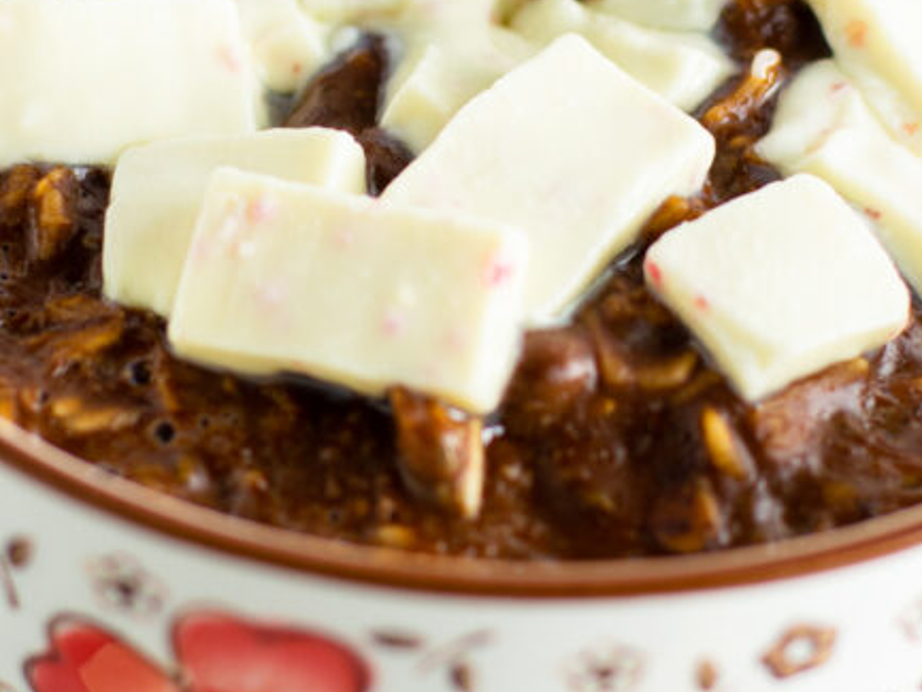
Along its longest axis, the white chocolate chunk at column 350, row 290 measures 2.4 cm.
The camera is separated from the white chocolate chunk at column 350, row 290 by 27.4 cm.
